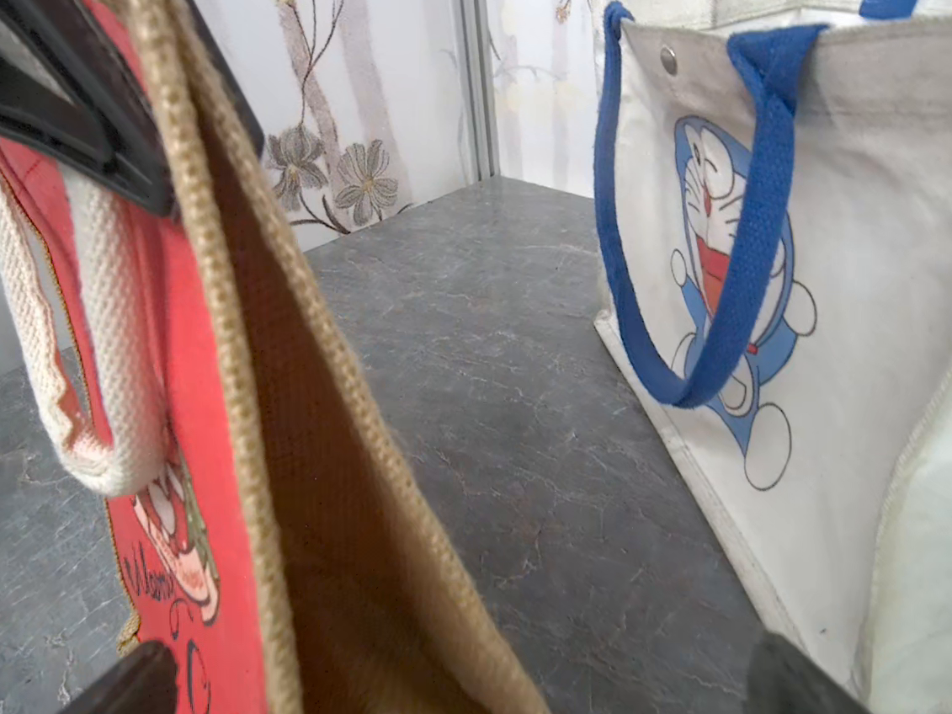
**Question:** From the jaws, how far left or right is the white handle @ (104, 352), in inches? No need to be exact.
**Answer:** left: 3 inches

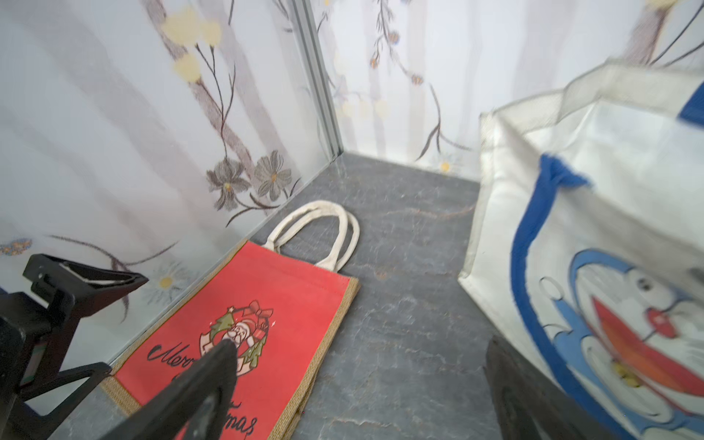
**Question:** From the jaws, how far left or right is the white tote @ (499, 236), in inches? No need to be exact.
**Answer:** right: 6 inches

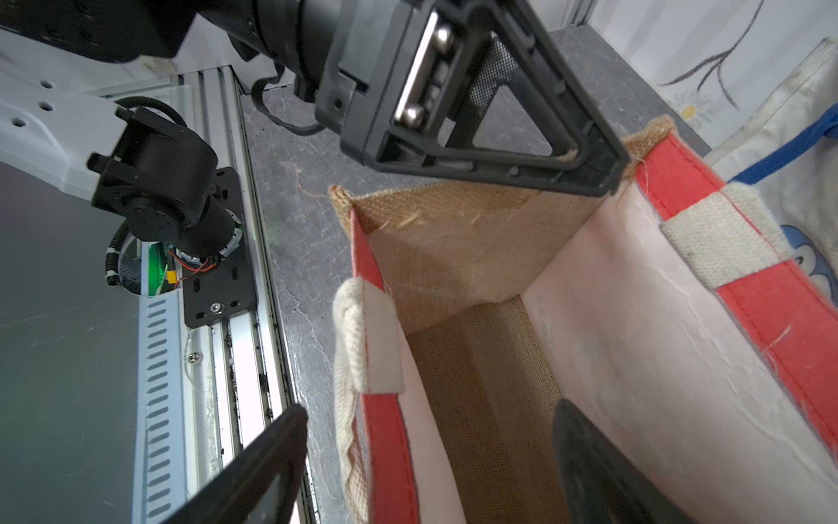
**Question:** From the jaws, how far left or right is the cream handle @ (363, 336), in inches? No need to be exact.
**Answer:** left: 1 inch

